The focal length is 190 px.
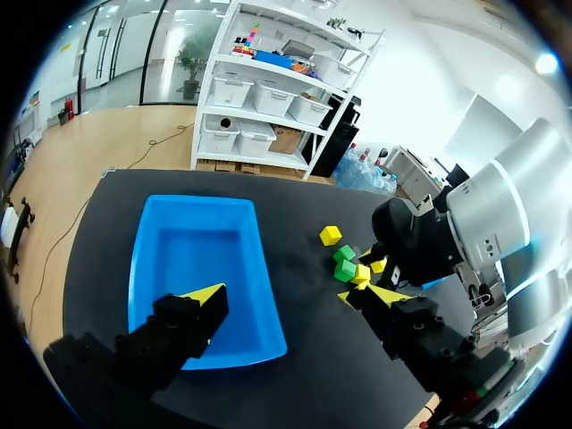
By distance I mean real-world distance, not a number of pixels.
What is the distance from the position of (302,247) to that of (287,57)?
4.607 feet

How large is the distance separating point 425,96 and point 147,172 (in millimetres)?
3063

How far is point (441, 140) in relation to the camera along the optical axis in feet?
7.784

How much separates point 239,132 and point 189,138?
0.743 metres

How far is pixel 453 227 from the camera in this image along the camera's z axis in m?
0.139

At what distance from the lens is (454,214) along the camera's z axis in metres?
0.134

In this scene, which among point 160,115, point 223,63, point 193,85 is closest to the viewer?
point 223,63

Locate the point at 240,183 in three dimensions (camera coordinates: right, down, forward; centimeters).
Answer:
(-12.5, -8.1, 42.1)

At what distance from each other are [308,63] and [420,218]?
1.595 metres

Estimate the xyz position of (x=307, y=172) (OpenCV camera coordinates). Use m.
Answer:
(0.125, -0.478, 1.894)

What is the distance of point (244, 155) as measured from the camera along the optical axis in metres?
1.536

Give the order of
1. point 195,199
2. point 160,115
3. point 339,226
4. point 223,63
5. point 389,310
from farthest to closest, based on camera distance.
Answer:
1. point 160,115
2. point 223,63
3. point 339,226
4. point 195,199
5. point 389,310

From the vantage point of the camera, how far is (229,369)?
175 millimetres

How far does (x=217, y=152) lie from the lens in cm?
142.4

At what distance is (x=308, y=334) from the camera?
0.254 meters

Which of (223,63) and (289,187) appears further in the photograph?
(223,63)

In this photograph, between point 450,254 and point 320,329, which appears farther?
point 320,329

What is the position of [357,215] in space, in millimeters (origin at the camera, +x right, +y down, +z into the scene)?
(183, -8, 525)

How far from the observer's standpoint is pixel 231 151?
1.469 m

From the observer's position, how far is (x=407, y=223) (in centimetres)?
19.4

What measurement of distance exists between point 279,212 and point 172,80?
2.964 m

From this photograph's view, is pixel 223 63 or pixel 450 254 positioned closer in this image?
pixel 450 254

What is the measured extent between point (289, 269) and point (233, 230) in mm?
120
